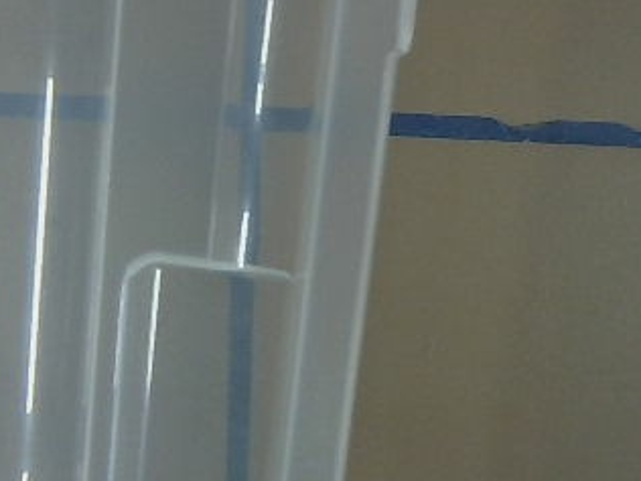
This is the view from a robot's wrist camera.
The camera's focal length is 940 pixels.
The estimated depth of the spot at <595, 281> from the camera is 40.1 centimeters.
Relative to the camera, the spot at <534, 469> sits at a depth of 42.7 centimeters.
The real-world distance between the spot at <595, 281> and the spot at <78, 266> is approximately 22.1 centimeters.
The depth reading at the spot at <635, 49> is 37.3 centimeters.
